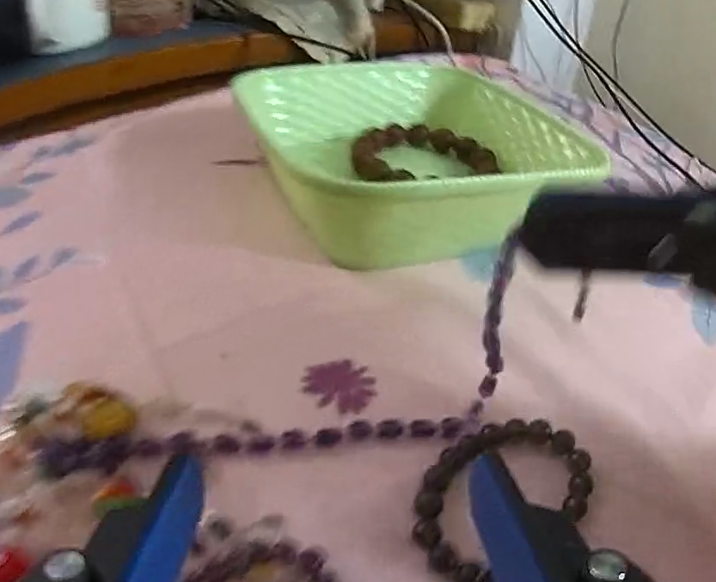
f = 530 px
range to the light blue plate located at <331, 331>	No light blue plate in view
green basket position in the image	<413, 223>
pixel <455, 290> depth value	9.4 inches
